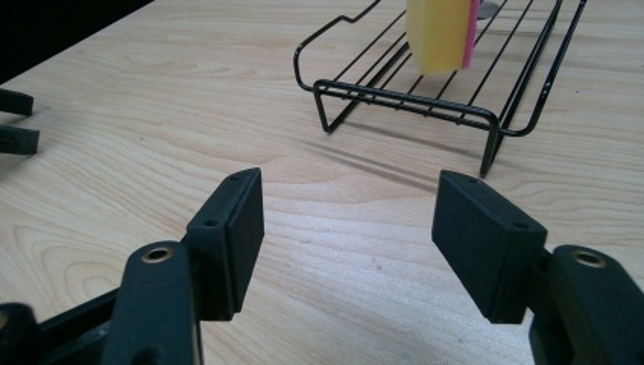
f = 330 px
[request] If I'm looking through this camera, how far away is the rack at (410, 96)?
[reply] 17.3 cm
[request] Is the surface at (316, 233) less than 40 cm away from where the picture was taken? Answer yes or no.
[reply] yes
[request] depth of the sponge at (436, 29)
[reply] 18.3 cm
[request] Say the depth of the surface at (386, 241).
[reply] 17.1 cm
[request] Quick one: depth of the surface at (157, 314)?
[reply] 5.3 cm
